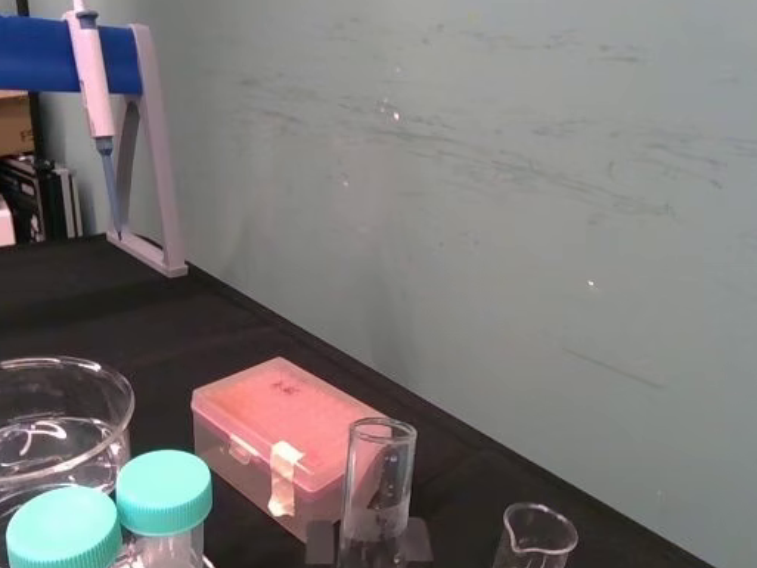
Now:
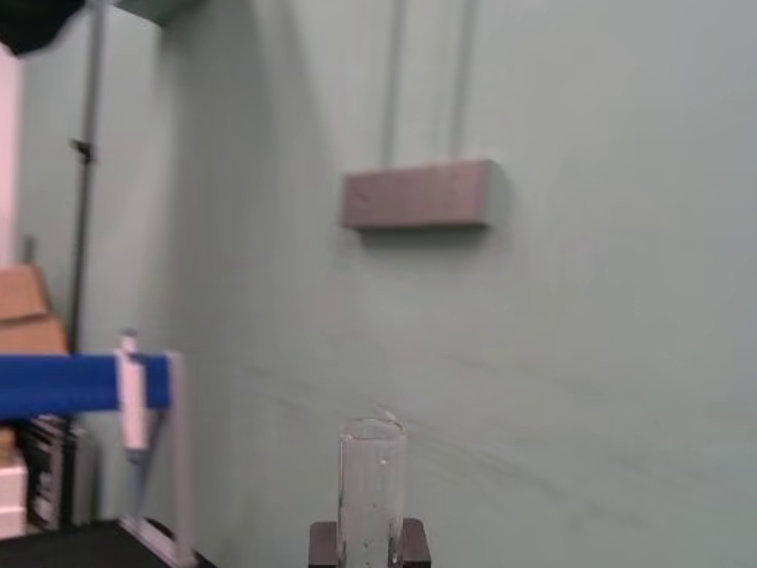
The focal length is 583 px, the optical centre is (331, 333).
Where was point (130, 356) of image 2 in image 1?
[80, 17]
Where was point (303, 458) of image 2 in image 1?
[299, 176]
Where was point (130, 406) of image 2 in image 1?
[89, 83]
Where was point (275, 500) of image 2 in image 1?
[271, 226]
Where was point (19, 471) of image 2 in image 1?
[4, 213]
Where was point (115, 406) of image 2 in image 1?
[75, 88]
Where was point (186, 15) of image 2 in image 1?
out of view
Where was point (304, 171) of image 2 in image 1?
out of view
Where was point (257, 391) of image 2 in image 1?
[246, 105]
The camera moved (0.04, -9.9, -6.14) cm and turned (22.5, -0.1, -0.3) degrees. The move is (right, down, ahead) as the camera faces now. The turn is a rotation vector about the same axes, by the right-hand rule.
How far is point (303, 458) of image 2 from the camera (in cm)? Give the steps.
In image 1: (299, 176)
Lens distortion: small
Corrected for the turn = (299, 176) rotated by (-22.5, 0.1, 0.3) degrees = (301, 409)
Parallax in y = 409 - 458 = -49 px
Pixels from centre = 409 - 333 = 76 px
Depth = (focal length · move down - pixels from centre · move ahead) / parallax = (583 · (-9.9) - 76 · (-6.14)) / (-49) = (-5771.7 - (-466.64)) / (-49) = -5305.06 / (-49) = 108.3 cm
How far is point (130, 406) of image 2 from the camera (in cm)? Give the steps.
In image 1: (89, 83)
Lens distortion: small
Corrected for the turn = (89, 83) rotated by (-22.5, 0.1, 0.3) degrees = (110, 325)
Parallax in y = 325 - 406 = -81 px
Pixels from centre = 325 - 333 = -8 px
Depth = (focal length · move down - pixels from centre · move ahead) / parallax = (583 · (-9.9) - (-8) · (-6.14)) / (-81) = (-5771.7 - 49.12) / (-81) = -5820.82 / (-81) = 71.9 cm
